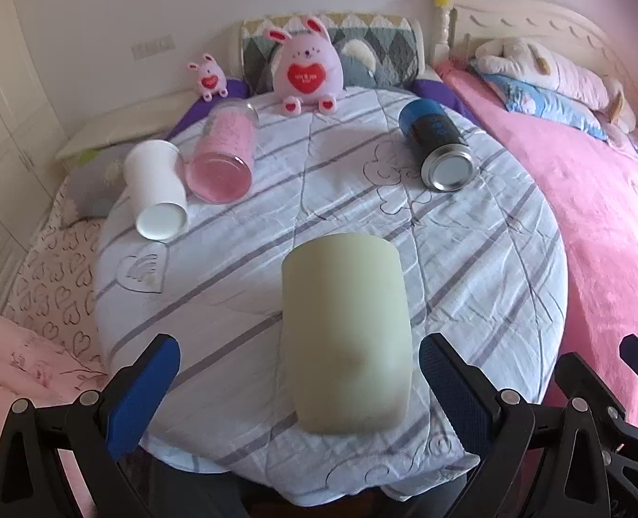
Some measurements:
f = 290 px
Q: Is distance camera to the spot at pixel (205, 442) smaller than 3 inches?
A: No.
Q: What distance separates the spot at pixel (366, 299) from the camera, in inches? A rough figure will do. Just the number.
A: 6
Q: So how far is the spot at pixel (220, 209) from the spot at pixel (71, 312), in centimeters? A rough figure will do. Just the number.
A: 84
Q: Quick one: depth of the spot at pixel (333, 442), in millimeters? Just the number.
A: 157
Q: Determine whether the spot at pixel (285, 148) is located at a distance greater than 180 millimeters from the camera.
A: Yes.
